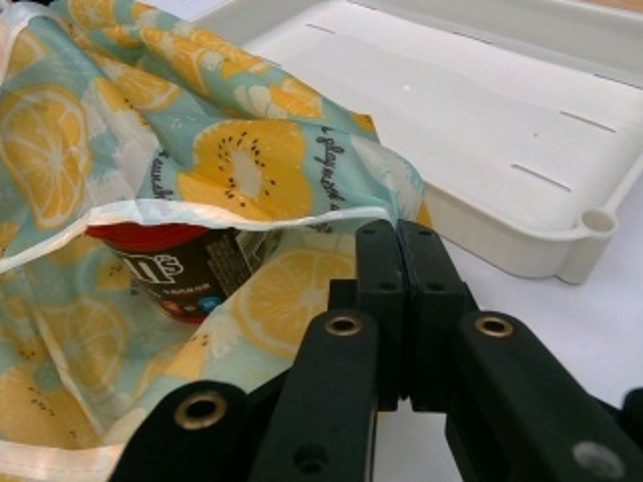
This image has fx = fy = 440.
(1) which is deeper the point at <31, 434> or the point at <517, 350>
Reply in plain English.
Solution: The point at <31, 434>, I'd say.
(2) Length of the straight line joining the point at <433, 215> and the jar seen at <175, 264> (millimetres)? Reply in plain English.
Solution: 120 mm
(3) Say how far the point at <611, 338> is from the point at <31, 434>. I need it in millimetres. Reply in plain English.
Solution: Best guess: 221 mm.
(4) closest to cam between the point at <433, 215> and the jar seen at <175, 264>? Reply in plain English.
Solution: The jar seen at <175, 264> is closest.
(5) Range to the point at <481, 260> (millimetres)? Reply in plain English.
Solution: The camera is 210 mm from the point at <481, 260>.
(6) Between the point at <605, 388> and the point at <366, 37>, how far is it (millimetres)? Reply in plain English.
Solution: They're about 311 mm apart.
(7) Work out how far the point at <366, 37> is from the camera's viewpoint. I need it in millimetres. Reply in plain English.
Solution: It's about 361 mm away.
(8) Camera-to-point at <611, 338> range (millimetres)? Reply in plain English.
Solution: Roughly 176 mm.
